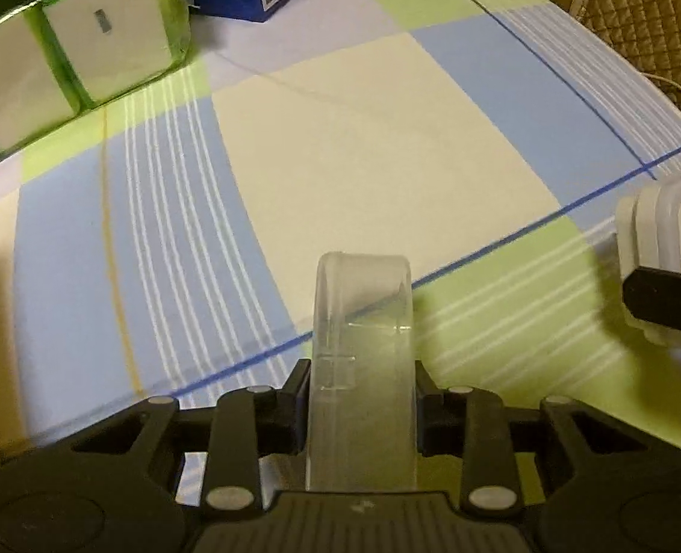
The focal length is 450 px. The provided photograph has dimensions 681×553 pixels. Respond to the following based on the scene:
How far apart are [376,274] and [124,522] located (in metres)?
0.10

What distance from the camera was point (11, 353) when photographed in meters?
0.19

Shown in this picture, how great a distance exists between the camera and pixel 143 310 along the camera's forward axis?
0.654 ft

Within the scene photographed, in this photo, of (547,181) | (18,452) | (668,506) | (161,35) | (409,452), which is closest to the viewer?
(668,506)

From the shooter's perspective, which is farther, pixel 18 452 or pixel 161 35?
pixel 161 35

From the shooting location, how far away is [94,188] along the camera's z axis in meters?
0.24

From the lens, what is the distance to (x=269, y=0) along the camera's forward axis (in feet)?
0.96

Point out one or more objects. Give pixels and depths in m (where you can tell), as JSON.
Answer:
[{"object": "see-through case", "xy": [360, 361]}, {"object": "checked tablecloth", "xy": [350, 132], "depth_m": 0.241}]

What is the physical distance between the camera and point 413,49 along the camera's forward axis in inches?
10.85

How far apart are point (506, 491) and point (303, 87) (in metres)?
0.26

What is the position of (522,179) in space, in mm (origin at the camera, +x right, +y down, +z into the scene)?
(96, -52, 221)

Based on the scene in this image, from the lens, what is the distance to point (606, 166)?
223 millimetres

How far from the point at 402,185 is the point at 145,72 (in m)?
0.20

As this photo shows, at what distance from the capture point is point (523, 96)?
9.87 inches

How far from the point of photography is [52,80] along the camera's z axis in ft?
0.77

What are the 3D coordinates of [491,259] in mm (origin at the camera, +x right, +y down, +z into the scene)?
(70, -8, 201)

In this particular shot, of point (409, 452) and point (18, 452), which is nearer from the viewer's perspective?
point (409, 452)

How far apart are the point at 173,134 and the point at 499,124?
194 millimetres
